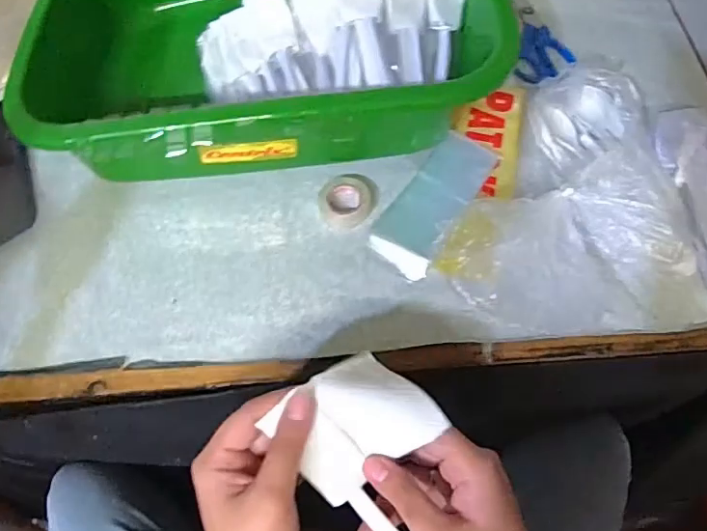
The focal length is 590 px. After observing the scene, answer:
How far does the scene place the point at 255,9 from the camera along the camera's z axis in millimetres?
474

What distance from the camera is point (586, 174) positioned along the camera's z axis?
0.452 metres

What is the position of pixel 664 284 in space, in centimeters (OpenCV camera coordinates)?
(26.4, 0.9, 45.9)

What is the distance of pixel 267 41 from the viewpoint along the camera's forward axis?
47.3cm

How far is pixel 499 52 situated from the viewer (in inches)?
15.65

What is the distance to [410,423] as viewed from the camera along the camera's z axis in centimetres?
33.4

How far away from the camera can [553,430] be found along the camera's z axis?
0.559 metres

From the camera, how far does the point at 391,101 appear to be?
37.1 cm

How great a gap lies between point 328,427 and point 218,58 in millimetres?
338

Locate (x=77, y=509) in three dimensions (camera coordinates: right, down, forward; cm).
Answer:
(-28.6, 22.7, 51.3)

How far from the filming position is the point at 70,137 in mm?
368

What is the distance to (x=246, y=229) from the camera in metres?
0.469

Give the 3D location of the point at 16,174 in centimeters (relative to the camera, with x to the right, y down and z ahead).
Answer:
(-32.7, -10.2, 50.6)
